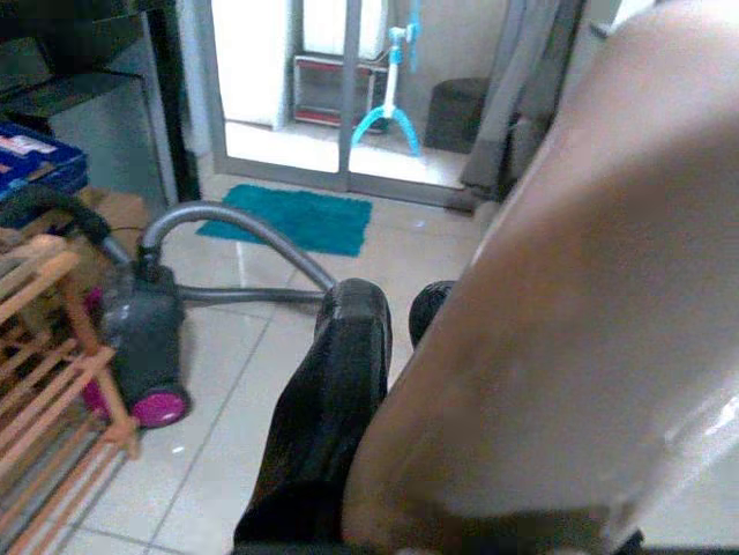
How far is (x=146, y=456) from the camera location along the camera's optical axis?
2.750 ft

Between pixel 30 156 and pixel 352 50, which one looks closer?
pixel 30 156

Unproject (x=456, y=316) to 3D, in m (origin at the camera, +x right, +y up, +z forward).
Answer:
(0.013, -0.007, 0.072)

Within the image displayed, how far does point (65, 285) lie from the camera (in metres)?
0.59

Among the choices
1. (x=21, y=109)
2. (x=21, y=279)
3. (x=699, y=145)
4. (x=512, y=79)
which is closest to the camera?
(x=699, y=145)

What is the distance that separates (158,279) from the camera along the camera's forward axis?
80.8 centimetres

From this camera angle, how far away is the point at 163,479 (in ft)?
2.65

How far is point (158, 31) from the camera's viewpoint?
1129mm

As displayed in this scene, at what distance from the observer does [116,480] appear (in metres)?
0.80

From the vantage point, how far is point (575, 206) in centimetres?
6.1

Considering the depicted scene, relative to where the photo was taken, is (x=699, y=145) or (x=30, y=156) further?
(x=30, y=156)

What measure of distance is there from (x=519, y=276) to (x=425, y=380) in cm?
2.2

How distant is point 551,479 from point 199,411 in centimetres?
95.4

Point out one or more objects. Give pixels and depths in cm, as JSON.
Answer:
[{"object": "beige dustpan handle", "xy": [554, 324], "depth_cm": 6.1}]

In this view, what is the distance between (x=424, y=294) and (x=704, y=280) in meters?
0.06

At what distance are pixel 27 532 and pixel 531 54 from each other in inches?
55.56

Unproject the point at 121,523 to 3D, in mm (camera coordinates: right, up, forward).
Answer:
(-401, -404, 749)

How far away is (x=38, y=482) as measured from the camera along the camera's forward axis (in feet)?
2.46
